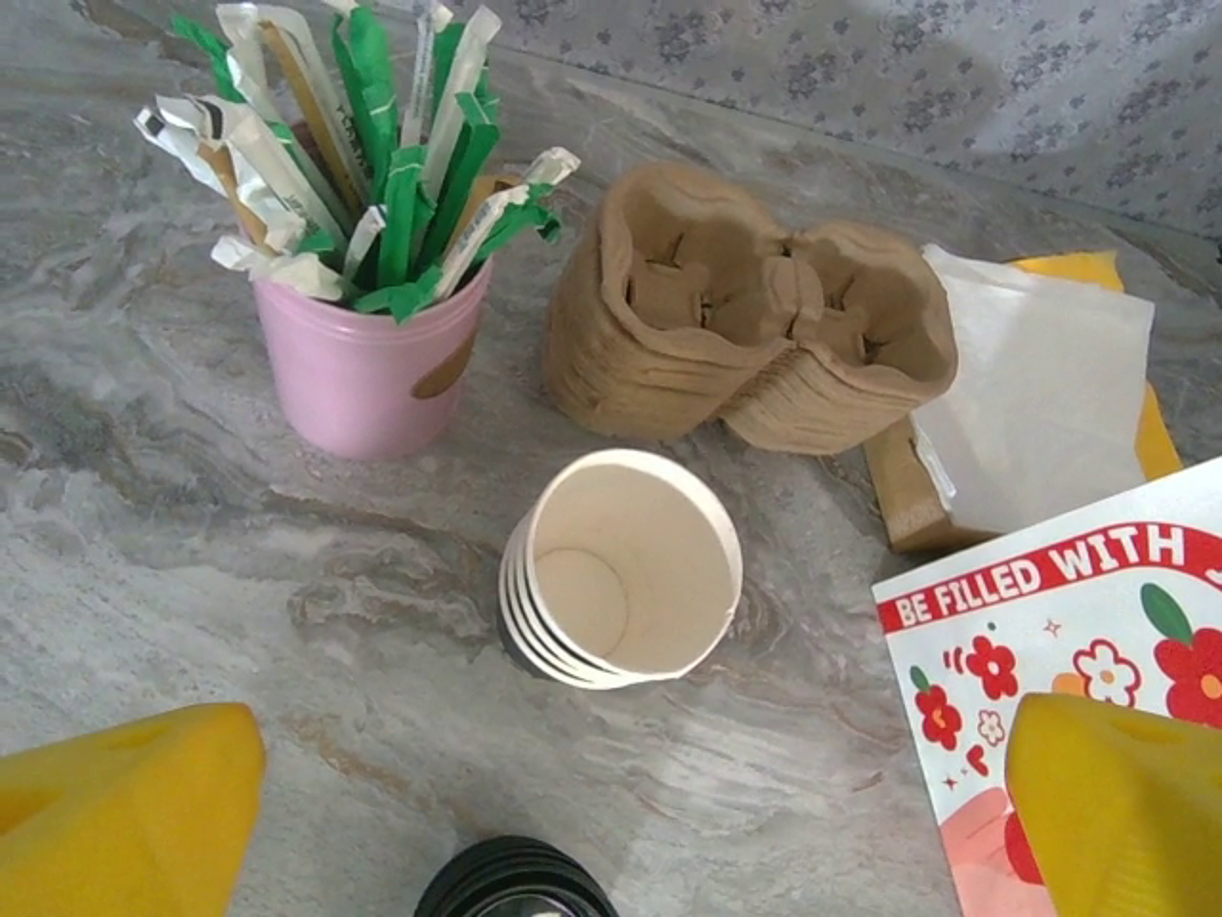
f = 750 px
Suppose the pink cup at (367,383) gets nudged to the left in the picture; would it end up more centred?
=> No.
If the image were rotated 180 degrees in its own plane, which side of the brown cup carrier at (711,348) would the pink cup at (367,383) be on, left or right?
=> Right.
